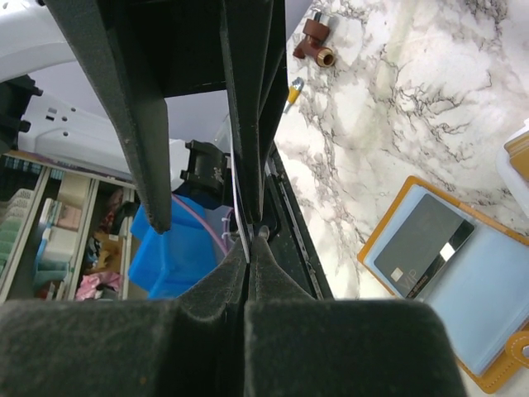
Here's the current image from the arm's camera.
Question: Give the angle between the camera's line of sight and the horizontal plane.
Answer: 30 deg

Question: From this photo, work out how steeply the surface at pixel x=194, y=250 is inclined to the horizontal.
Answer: 83 deg

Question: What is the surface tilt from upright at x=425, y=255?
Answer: 89 deg

